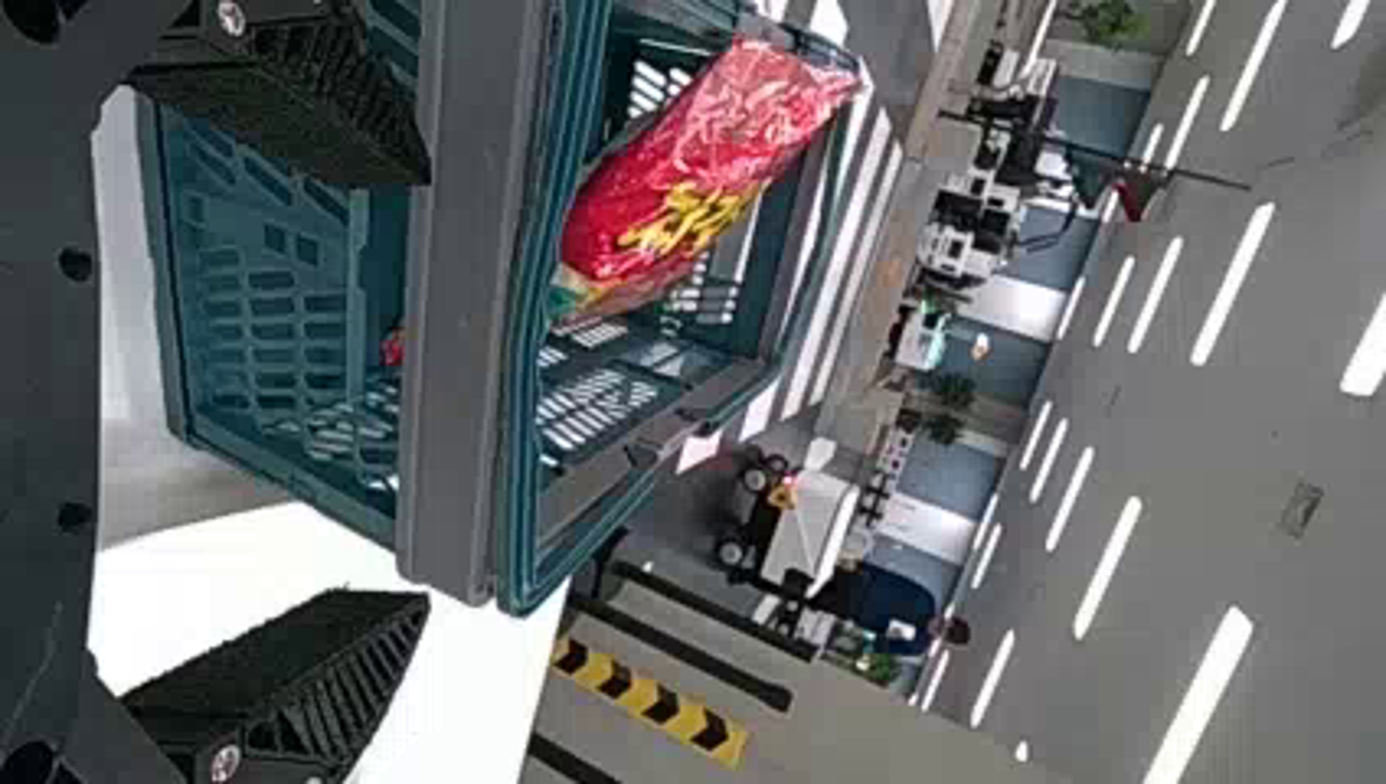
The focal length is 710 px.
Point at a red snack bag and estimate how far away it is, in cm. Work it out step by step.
Location: (671, 187)
Edge pixels: (555, 317), (793, 56)
Apparent size = √((793 - 555)² + (317 - 56)²) = 353 px
True size ≈ 15.9 cm
Depth = focal length · true size / apparent size = 710 · 15.9 / 353 = 32.0 cm
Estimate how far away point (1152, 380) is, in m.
6.50
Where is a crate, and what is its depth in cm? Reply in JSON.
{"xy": [482, 452], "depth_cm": 20.6}
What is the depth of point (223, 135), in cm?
22.6
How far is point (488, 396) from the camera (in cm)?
20.0
